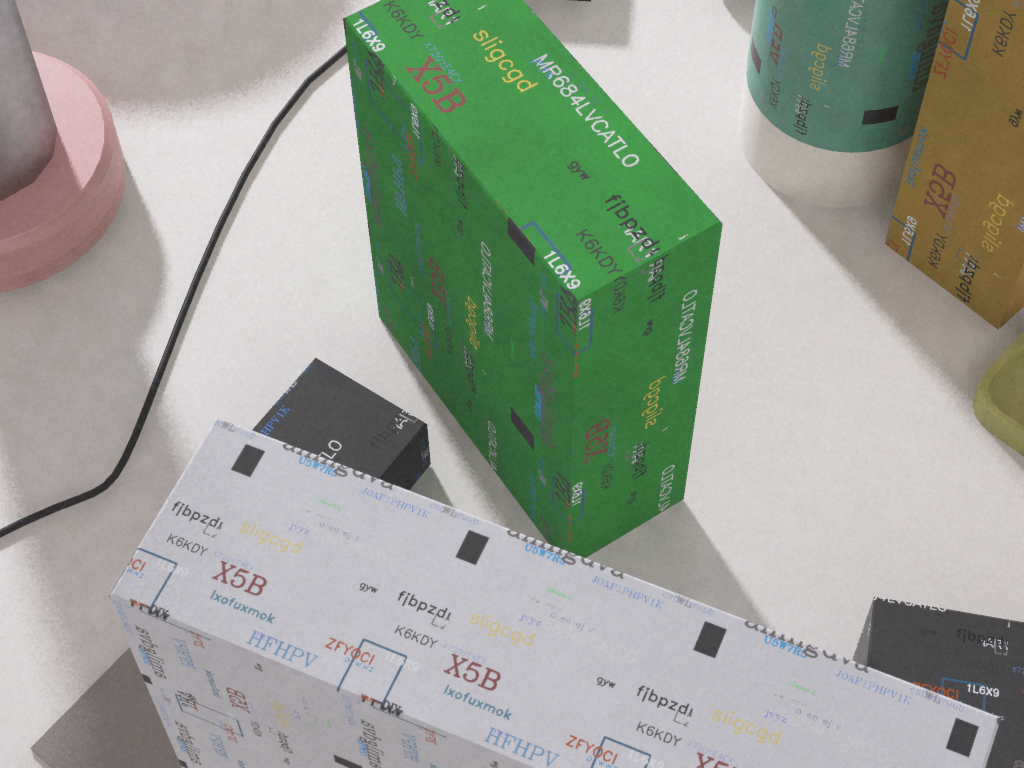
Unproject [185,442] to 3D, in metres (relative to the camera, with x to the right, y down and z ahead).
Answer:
(-0.138, 0.025, 0.809)

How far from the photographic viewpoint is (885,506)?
790mm

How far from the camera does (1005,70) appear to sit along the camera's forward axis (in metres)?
0.727

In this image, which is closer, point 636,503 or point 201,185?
point 636,503

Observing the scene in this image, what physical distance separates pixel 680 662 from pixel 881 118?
1.486 ft

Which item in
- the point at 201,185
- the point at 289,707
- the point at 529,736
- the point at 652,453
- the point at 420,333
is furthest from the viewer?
the point at 201,185

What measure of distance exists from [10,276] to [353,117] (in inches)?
6.97

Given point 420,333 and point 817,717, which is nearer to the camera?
point 817,717

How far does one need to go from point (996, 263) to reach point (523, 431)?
223 millimetres

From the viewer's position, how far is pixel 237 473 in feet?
1.464

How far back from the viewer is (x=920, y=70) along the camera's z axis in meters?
0.801

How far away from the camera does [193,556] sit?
1.427 feet

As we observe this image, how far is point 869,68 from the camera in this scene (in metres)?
0.791

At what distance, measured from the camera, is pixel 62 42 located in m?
0.929

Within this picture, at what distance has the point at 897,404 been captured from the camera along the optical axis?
2.677 ft

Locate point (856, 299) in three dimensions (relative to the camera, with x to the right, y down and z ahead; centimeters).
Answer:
(15.2, -3.7, 84.5)

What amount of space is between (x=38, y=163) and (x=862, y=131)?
35.9 centimetres

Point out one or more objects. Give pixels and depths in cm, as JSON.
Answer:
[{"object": "box", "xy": [533, 259], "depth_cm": 62.9}]
